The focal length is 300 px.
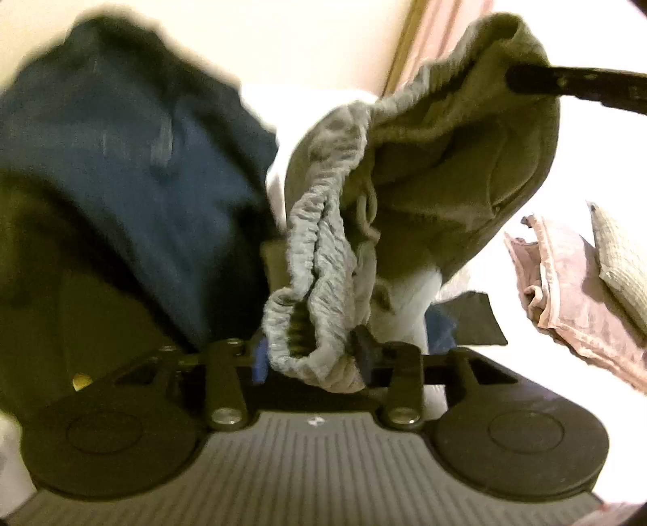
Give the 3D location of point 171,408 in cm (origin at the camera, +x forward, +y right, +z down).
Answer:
(6.0, -3.6, 3.4)

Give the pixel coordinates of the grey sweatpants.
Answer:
(425, 162)

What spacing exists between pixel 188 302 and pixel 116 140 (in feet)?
0.414

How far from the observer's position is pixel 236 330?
8.27 inches

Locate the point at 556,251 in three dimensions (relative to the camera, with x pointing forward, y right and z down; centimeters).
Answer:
(64.1, 63.9, -4.8)

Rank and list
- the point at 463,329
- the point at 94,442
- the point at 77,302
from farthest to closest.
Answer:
1. the point at 463,329
2. the point at 77,302
3. the point at 94,442

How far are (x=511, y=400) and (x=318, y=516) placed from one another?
5.5 cm

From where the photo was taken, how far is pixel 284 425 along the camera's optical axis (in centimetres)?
6.0

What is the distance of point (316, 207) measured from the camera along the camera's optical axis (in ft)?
0.445

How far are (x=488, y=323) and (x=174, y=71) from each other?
0.621 metres

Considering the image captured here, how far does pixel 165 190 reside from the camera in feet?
0.631

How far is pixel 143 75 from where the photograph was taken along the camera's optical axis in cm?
19.6

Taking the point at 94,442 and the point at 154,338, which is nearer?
the point at 94,442

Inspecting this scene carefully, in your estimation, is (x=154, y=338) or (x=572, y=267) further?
(x=572, y=267)

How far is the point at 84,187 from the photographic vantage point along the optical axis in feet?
0.389

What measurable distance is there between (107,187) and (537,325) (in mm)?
825

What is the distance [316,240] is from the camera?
5.39 inches

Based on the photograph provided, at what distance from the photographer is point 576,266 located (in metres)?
0.604
